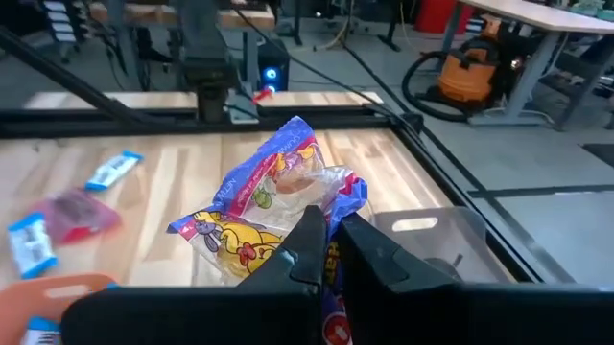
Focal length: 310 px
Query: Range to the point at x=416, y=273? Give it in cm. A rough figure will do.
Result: 6 cm
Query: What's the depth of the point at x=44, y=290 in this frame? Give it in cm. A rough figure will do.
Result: 27 cm
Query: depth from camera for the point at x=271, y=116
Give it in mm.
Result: 625 mm
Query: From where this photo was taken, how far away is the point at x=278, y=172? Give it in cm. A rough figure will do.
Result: 13 cm
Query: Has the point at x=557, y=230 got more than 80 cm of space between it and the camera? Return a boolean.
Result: true
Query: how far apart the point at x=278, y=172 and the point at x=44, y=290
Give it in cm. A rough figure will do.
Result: 28 cm
